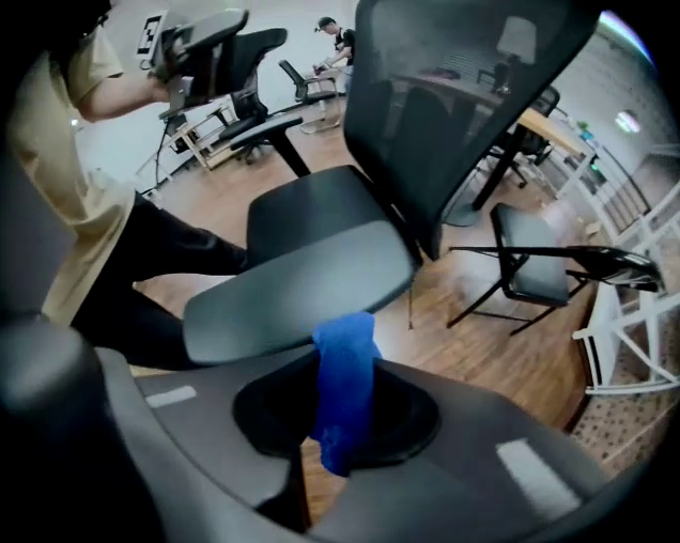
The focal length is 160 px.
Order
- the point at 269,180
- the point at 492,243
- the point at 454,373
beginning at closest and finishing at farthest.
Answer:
the point at 454,373
the point at 492,243
the point at 269,180

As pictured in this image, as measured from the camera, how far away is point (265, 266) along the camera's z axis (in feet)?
0.488

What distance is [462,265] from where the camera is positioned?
81.5 centimetres

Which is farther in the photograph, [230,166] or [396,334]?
[230,166]

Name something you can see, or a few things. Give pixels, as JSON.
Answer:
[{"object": "blue cloth", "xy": [343, 372]}]

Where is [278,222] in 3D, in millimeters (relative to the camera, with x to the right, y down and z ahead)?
(-201, -158, 494)

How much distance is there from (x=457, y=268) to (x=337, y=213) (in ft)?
2.581

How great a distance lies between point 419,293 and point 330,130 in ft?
7.401

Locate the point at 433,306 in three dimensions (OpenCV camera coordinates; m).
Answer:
(0.487, 0.183, 0.761)

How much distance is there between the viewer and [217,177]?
1766 mm

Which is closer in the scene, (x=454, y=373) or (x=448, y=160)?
(x=448, y=160)

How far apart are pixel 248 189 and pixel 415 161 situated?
1.763 m

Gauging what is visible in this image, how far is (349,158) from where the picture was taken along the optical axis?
1374 mm

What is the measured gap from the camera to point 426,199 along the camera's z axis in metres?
0.233

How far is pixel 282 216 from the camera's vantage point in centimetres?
50.1

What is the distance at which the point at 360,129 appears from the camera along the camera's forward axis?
33.1cm

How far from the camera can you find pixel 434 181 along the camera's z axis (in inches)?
8.03

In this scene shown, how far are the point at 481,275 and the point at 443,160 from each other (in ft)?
3.063
